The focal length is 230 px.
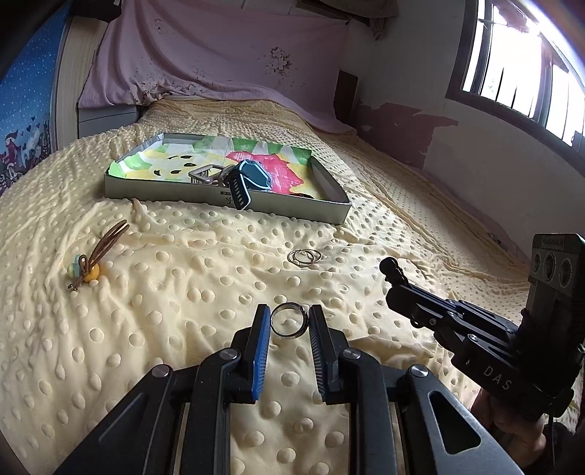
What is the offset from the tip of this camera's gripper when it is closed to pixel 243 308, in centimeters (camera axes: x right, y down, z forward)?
(-3.4, 0.6, 3.6)

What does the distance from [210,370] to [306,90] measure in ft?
5.688

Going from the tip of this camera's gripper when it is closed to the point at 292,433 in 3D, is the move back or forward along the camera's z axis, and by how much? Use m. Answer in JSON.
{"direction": "back", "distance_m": 0.032}

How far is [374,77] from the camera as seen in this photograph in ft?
4.015

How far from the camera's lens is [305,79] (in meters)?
1.244

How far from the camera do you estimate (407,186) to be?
2.736 ft

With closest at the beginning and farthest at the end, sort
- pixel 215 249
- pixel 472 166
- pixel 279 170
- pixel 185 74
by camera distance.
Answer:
1. pixel 215 249
2. pixel 279 170
3. pixel 472 166
4. pixel 185 74

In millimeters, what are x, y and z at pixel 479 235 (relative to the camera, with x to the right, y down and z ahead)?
(718, -72, 620)

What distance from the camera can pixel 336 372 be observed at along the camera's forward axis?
72 millimetres

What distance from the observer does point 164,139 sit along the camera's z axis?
0.387m

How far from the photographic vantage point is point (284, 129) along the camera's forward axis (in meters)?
0.801

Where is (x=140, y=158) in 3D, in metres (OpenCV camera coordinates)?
(-0.262, -0.171, 0.309)

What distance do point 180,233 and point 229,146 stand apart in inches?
12.51

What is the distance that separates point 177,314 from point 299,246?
160 mm

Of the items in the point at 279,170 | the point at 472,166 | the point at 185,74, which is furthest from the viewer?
the point at 185,74

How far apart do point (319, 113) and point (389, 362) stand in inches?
63.94

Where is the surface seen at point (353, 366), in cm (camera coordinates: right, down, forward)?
(2.3, 4.0, 7.2)

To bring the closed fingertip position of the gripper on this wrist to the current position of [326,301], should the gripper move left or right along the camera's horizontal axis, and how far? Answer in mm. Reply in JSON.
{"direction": "right", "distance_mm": 32}

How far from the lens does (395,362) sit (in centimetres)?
14.9

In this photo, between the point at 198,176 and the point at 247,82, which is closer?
the point at 198,176

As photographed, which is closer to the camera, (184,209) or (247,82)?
(184,209)

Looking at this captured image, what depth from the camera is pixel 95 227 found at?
17.2 centimetres

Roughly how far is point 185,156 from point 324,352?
42.4cm

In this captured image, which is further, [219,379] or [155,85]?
[155,85]

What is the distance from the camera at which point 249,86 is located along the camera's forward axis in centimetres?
99.2

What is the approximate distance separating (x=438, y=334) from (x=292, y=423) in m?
0.101

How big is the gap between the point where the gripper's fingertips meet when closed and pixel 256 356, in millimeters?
54
